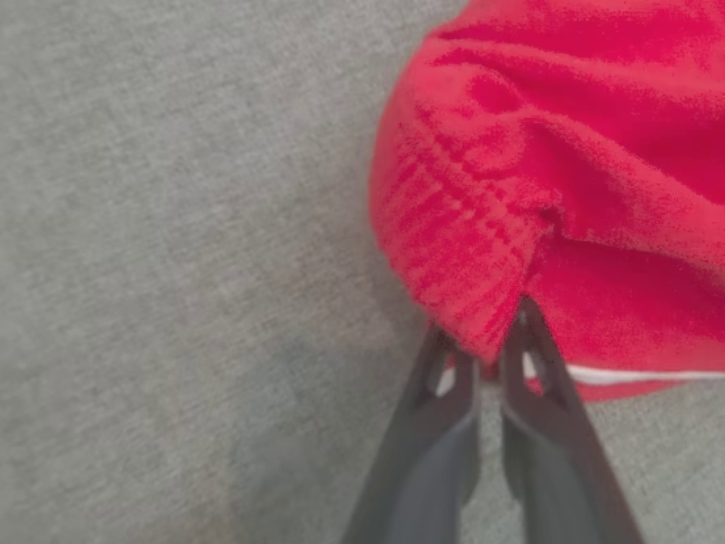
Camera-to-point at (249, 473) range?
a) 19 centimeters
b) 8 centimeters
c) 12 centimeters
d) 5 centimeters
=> c
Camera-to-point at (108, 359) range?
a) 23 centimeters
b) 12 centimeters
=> b
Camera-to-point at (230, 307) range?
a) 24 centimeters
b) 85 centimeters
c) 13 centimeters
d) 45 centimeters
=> c
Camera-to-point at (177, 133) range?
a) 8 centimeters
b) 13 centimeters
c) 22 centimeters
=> b
